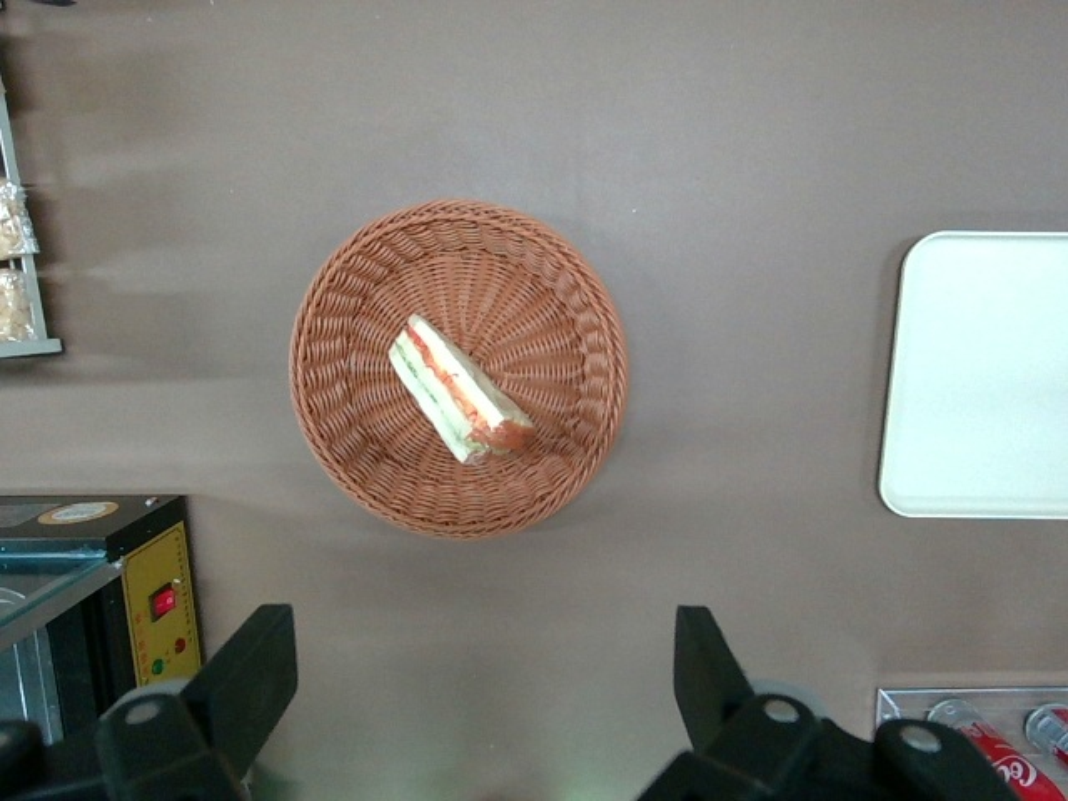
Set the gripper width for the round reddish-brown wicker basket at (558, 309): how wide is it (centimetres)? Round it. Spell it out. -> twenty-nine centimetres
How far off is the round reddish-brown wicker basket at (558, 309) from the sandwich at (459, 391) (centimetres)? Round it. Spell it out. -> thirteen centimetres
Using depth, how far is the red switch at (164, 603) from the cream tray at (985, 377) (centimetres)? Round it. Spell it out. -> seventy-nine centimetres
